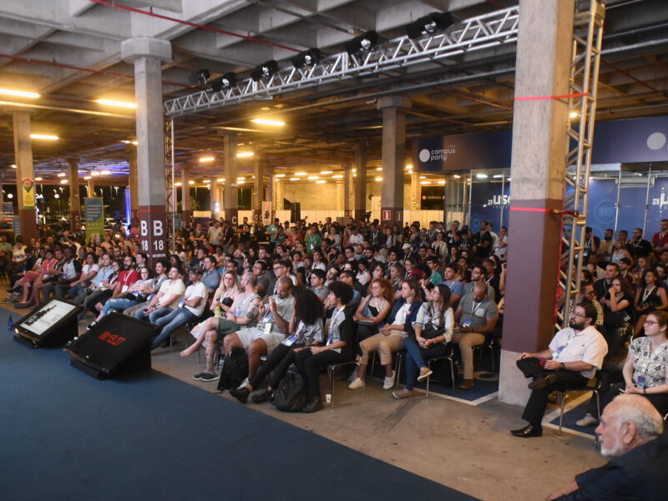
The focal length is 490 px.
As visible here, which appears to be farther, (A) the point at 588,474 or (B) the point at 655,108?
(B) the point at 655,108

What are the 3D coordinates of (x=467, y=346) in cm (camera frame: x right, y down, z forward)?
(139, 102, 533)

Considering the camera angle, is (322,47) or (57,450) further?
(322,47)

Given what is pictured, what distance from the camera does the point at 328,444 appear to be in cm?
329

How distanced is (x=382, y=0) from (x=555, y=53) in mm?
4965

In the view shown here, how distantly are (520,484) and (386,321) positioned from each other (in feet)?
8.49

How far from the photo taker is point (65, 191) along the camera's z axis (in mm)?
47777

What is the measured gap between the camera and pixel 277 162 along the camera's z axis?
31797mm

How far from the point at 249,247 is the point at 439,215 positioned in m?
18.0

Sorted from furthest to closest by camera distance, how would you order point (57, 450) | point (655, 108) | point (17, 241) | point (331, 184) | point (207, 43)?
point (331, 184), point (655, 108), point (17, 241), point (207, 43), point (57, 450)

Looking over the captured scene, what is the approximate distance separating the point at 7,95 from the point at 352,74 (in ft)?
33.1

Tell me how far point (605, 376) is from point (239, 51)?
905cm

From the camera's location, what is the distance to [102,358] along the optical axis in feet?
14.3

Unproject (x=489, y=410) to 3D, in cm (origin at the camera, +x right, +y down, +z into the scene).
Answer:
(147, 152, 482)

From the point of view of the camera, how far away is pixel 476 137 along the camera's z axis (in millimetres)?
14821

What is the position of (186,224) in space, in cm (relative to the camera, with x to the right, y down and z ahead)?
(-732, -130, 2373)

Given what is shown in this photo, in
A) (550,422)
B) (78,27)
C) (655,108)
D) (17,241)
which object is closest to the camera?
(550,422)

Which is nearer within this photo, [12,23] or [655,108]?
[12,23]

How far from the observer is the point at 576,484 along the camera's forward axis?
7.87 ft

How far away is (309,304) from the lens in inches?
193

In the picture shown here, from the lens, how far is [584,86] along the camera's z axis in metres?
4.99

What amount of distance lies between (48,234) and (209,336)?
58.3 feet

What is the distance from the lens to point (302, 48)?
33.2ft
